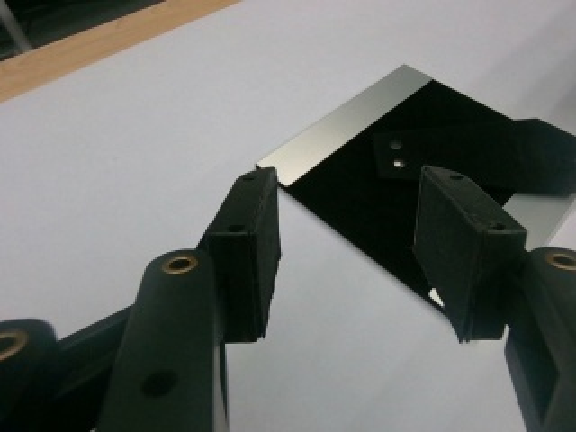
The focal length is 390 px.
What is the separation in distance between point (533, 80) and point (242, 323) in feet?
1.09

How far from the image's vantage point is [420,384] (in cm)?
17.0

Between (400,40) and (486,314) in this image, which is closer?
(486,314)

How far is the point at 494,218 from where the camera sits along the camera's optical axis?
0.08 meters

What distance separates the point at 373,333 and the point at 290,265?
2.20 inches

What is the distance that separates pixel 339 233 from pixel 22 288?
0.17 meters

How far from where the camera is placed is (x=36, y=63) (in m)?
0.36

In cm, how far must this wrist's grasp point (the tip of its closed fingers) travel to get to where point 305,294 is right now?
10.4

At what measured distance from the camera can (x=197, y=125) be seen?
0.925 ft

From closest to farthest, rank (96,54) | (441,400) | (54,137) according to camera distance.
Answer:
1. (441,400)
2. (54,137)
3. (96,54)

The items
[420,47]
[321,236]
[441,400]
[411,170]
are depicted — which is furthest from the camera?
[420,47]

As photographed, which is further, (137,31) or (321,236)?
(137,31)

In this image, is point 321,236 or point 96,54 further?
point 96,54

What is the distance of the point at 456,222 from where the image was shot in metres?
0.09

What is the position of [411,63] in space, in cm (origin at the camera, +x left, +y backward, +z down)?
(-10.4, -32.0, -12.8)

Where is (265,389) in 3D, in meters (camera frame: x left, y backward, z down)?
(0.010, -0.173, 0.077)

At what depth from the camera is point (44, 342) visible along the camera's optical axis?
0.215 feet

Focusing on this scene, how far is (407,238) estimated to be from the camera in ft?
0.70

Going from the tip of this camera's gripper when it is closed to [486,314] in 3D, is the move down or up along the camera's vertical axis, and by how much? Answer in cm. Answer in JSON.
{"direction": "down", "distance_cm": 2.6}

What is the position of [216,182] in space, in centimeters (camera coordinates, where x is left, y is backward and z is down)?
(4.3, -24.8, -2.1)

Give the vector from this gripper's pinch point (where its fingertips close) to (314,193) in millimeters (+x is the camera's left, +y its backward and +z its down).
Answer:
(-1, -131, -9)

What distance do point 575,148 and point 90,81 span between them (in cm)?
35.9

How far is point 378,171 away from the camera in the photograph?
24.2 centimetres

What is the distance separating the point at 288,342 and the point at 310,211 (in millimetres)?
79

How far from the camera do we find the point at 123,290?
0.21m

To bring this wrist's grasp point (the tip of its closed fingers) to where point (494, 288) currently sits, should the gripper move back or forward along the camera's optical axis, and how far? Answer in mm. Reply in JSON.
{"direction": "back", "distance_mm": 27}

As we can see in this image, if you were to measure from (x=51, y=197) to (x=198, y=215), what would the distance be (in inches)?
3.61
